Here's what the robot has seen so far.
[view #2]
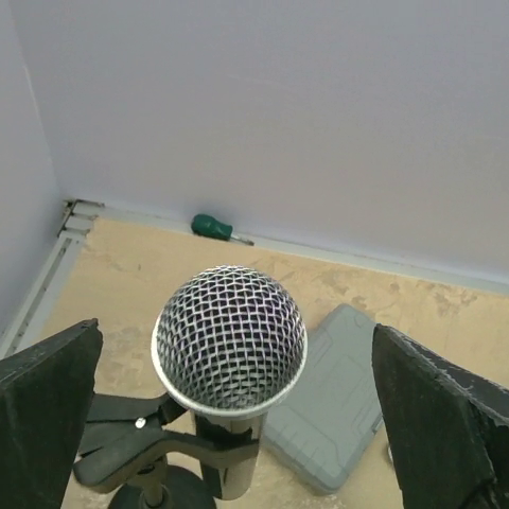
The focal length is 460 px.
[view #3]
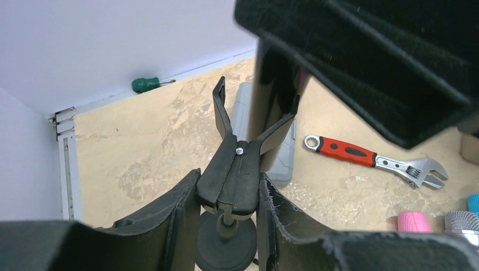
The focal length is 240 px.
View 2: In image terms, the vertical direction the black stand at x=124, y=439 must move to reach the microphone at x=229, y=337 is up.
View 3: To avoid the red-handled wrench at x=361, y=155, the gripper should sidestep left.
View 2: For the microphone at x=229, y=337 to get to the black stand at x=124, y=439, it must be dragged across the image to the left.
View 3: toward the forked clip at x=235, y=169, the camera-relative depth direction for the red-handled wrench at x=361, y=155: closer
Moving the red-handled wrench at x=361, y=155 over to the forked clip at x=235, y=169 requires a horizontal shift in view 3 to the left.
